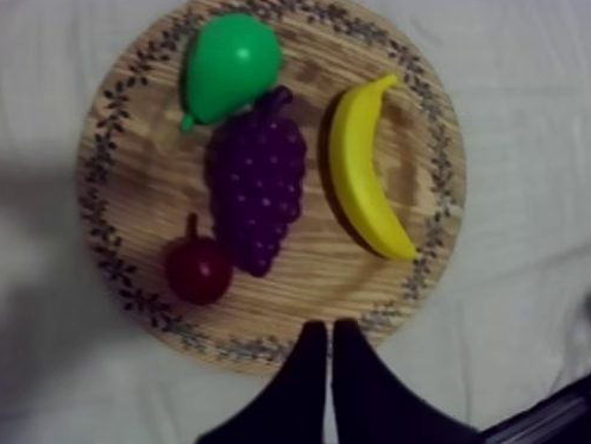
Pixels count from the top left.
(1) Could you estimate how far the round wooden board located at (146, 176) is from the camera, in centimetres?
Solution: 34.6 centimetres
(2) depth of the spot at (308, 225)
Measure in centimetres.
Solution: 37.5 centimetres
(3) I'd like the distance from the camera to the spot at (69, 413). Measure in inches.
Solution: 13.4 inches
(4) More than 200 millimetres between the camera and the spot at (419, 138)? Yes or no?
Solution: yes
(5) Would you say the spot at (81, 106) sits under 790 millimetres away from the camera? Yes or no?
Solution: yes
